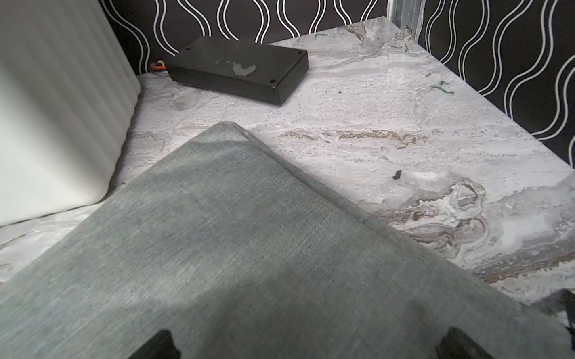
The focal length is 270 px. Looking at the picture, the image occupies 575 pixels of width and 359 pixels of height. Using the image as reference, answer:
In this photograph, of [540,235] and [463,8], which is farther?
[463,8]

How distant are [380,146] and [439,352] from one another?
0.529 feet

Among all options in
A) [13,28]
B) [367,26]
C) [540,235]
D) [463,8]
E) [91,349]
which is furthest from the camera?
[367,26]

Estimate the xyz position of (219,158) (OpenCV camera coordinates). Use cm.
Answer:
(-5.0, -1.4, 21.3)

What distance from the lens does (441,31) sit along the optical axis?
0.312 m

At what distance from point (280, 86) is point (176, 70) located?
0.136m

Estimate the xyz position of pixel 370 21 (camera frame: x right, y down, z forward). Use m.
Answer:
(0.127, -0.221, 0.411)

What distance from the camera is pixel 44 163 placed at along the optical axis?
0.200 m

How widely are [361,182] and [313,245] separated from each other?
0.071m

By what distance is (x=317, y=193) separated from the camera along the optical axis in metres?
0.179

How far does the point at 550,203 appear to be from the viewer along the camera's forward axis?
0.170 meters

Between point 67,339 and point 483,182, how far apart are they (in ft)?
0.862

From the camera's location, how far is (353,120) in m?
0.254

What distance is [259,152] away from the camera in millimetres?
213

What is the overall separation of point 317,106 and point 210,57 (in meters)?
0.150

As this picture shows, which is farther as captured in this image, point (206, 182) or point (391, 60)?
point (391, 60)

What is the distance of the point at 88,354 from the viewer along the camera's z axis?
12.9 centimetres

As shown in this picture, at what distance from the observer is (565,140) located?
19.5 centimetres

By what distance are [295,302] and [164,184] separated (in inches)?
4.96

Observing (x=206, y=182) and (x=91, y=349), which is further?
(x=206, y=182)

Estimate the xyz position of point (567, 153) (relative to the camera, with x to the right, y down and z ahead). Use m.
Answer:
(0.220, -0.020, 0.192)

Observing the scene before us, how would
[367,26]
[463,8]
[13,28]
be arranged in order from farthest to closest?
[367,26] > [463,8] > [13,28]

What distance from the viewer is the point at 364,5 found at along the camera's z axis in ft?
1.335
